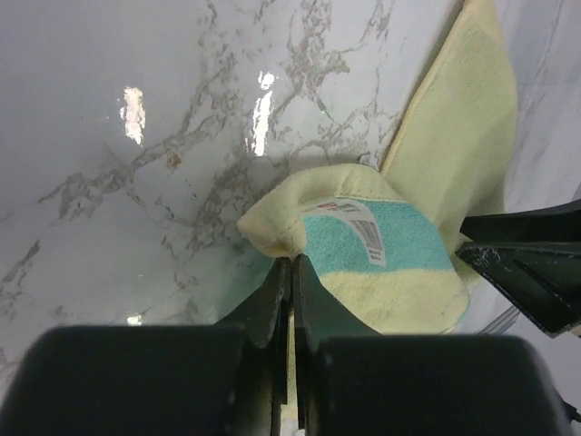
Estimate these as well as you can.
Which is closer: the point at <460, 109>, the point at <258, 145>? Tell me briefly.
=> Closer: the point at <258, 145>
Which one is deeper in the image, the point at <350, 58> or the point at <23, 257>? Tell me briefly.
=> The point at <350, 58> is the more distant one.
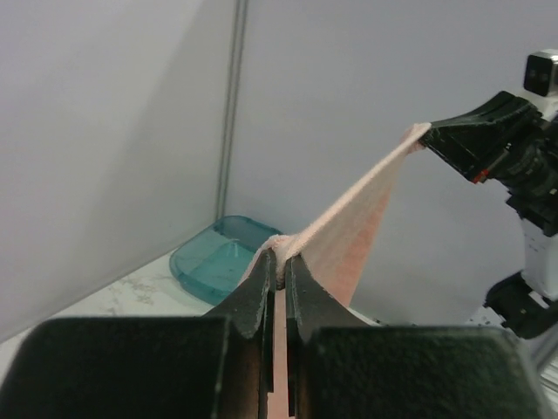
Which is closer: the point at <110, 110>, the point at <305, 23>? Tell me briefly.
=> Closer: the point at <110, 110>
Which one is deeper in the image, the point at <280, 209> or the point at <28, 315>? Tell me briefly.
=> The point at <280, 209> is the more distant one.
